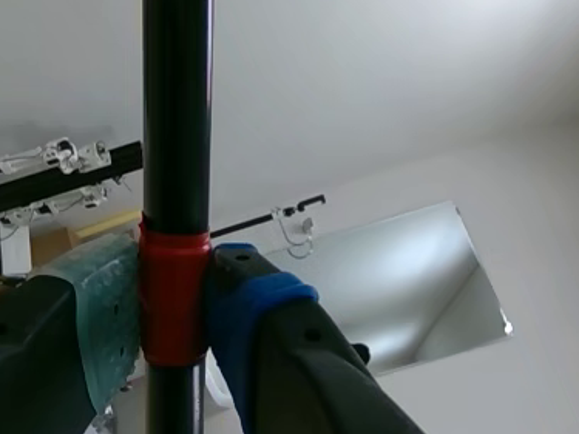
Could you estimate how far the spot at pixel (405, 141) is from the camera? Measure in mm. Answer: 2267
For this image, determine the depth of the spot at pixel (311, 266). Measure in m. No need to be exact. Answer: 2.38
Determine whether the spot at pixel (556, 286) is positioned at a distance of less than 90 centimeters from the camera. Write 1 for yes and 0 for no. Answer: 0
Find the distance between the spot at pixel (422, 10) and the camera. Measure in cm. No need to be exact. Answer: 170
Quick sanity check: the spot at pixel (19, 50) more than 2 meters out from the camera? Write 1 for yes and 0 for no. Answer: 0
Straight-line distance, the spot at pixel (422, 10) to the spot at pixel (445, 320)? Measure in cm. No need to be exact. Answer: 118
